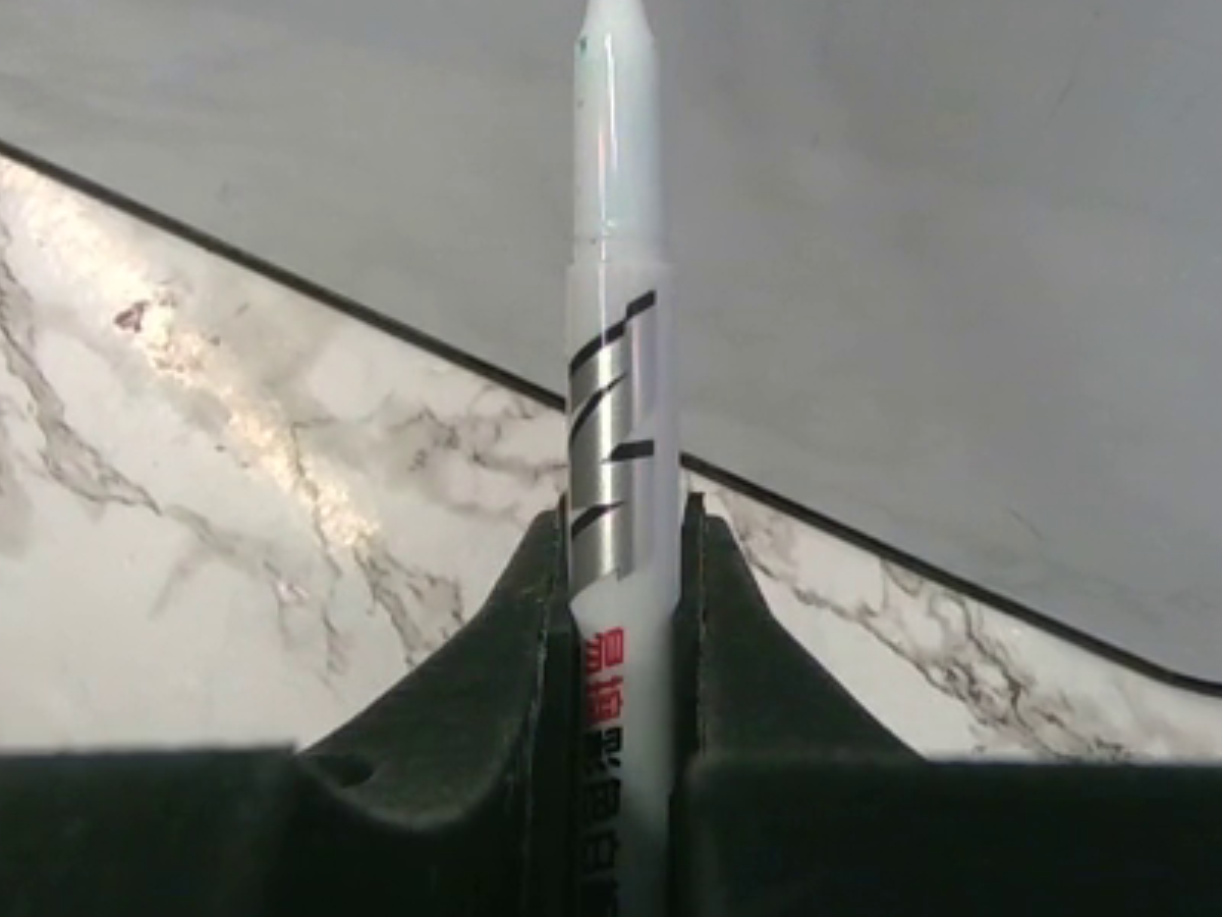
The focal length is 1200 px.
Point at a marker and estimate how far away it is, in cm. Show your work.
Location: (627, 490)
Endpoints: (569, 499), (679, 499)
Span in the image = 679 - 569 = 110 px
Physical span ≈ 1.0 cm
Depth = focal length × physical span / span in the image = 1200 × 1.0 / 110 = 10.9 cm
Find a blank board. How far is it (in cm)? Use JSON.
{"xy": [1162, 22], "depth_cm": 28.7}
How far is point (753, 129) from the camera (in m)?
0.291
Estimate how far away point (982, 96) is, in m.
0.289
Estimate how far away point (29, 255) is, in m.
0.299
